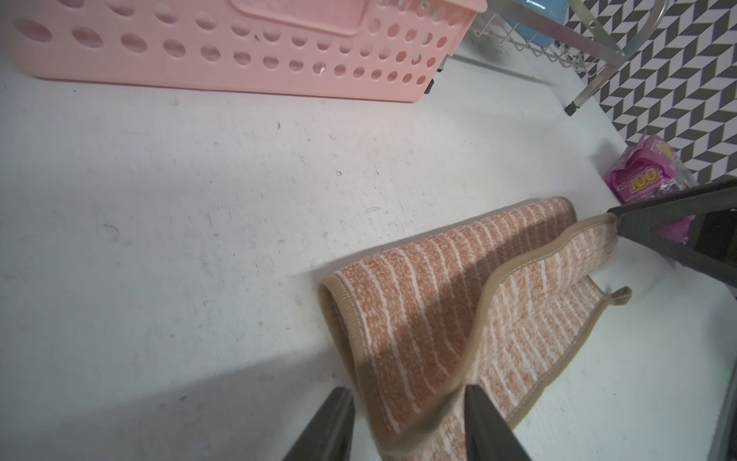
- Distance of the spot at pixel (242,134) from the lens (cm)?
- I'd say 15.6 cm.
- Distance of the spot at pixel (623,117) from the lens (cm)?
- I'd say 56.1 cm.
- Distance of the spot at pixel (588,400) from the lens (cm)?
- I'd say 17.8 cm.
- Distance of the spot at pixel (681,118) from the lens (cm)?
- I'd say 49.7 cm.
